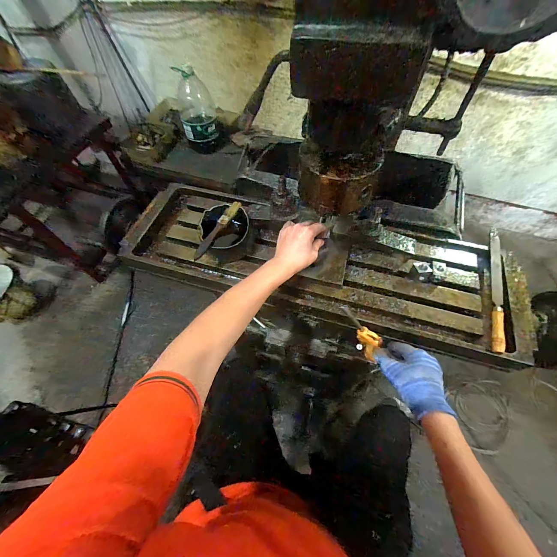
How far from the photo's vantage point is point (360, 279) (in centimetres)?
51.5

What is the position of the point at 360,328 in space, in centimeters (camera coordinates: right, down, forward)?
(15.0, 9.1, 47.6)

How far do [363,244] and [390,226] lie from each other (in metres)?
0.090

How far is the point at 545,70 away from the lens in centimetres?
106.1

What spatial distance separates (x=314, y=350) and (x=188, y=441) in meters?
0.424

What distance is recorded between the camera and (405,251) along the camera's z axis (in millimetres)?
506

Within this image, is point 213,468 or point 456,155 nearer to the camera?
point 213,468

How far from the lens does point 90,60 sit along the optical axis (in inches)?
61.30

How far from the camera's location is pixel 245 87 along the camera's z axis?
1546 mm

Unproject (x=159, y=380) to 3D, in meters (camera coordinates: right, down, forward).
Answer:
(-0.117, 0.100, 0.258)

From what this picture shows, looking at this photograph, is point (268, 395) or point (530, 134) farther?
point (530, 134)

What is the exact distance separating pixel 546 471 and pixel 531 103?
1786 millimetres

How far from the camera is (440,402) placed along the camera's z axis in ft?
1.195

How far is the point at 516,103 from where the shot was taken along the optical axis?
3.812ft

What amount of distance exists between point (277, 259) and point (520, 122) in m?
1.524

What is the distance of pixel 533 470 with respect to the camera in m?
1.385

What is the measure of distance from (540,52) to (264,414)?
1.664 meters

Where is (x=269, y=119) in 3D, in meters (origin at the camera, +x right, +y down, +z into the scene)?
(-0.058, -1.004, 1.656)

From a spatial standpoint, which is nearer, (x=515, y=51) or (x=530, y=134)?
(x=515, y=51)

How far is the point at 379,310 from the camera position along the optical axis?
50.1cm

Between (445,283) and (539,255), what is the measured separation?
5.983 ft

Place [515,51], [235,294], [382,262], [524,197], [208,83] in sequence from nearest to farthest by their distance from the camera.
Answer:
[235,294] < [382,262] < [515,51] < [524,197] < [208,83]

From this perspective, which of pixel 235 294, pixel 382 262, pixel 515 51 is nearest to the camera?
pixel 235 294
